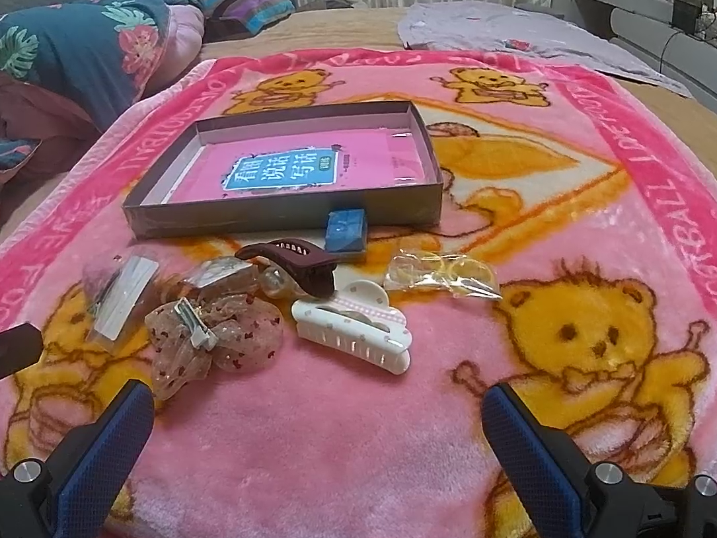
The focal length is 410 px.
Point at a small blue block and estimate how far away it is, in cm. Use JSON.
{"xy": [345, 234], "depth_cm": 31.2}
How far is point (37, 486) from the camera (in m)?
0.060
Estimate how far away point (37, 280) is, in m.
0.367
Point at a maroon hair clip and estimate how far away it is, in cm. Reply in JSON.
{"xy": [312, 267], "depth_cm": 24.7}
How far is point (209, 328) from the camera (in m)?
0.240
